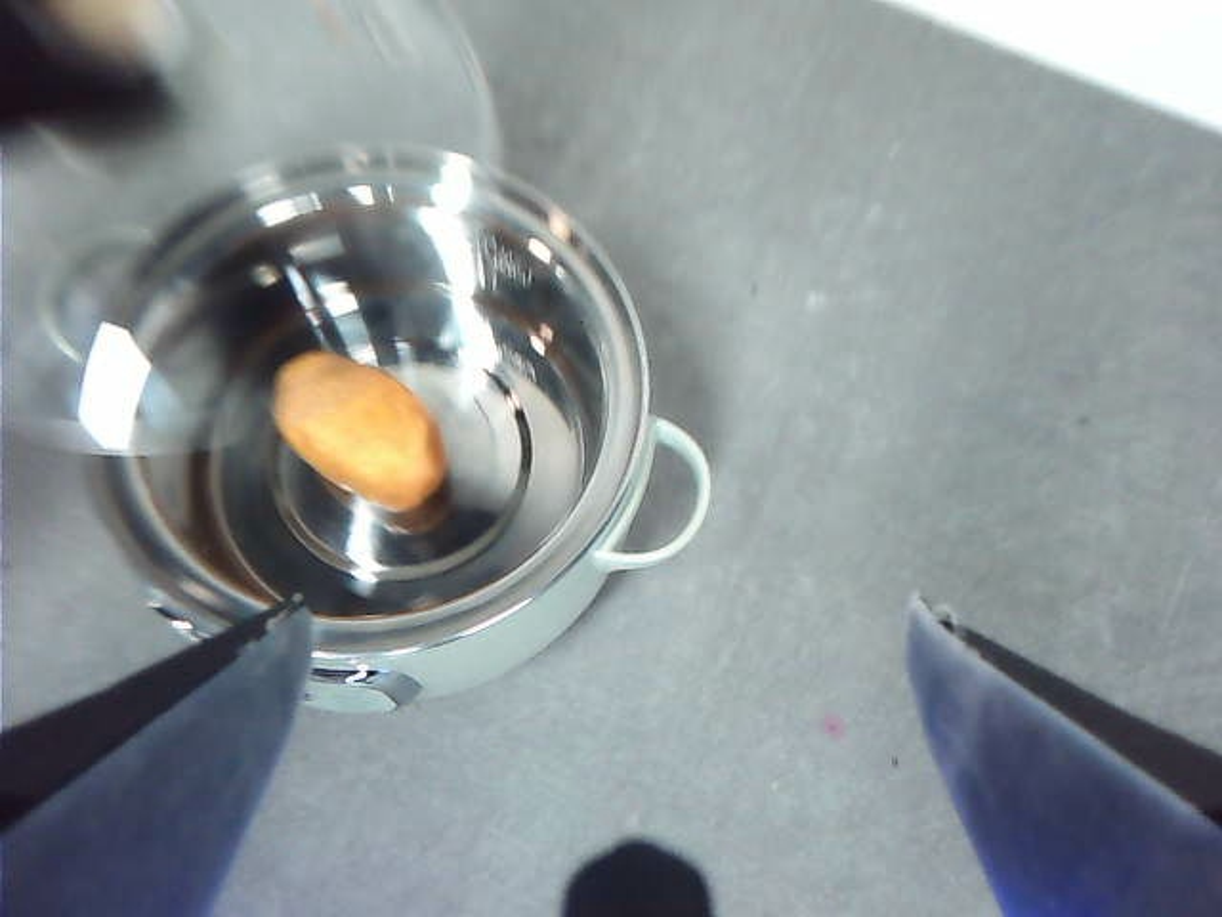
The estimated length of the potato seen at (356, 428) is 0.092 m.
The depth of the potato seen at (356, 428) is 0.397 m.
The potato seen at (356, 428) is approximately 0.058 m in width.
